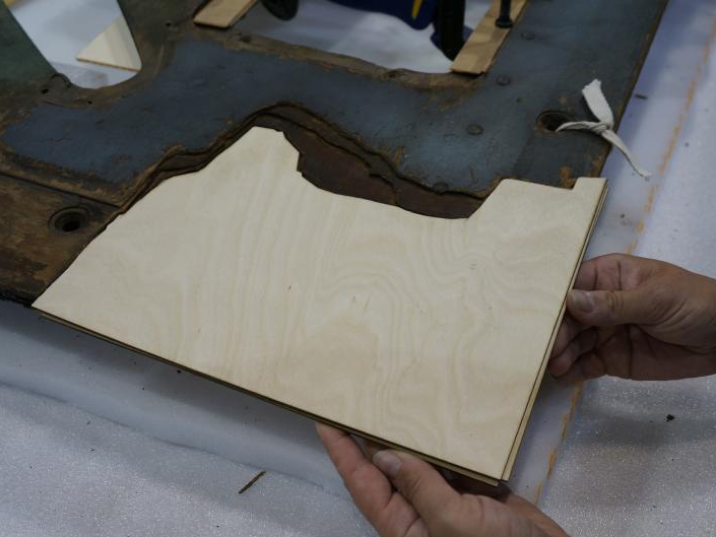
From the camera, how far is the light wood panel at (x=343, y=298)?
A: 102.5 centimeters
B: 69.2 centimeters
A: 102.5 centimeters

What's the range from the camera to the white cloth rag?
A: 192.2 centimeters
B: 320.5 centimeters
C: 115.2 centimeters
C: 115.2 centimeters

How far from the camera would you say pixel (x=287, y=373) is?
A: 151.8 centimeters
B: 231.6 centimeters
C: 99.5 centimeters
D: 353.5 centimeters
C: 99.5 centimeters

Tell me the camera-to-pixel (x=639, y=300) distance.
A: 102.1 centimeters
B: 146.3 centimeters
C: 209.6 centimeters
A: 102.1 centimeters

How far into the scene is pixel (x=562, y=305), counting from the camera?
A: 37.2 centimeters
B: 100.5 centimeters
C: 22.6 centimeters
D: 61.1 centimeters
B: 100.5 centimeters

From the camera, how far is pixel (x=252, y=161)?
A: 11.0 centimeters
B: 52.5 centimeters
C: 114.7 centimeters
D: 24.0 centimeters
C: 114.7 centimeters

